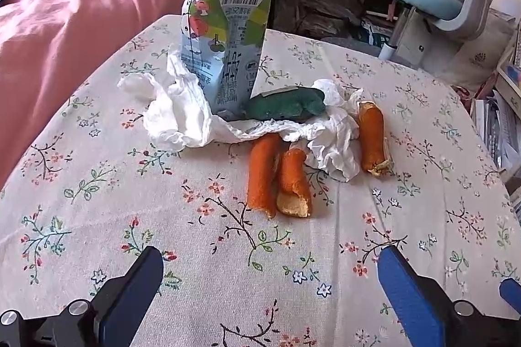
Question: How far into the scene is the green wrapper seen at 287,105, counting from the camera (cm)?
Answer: About 21.9 centimetres

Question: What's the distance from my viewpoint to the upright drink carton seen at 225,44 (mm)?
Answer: About 181 millimetres

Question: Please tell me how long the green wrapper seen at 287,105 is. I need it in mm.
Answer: About 65 millimetres

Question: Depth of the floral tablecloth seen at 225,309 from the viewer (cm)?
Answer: About 14.4 centimetres

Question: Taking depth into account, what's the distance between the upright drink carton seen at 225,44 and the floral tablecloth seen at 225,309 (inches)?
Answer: About 6.7 inches

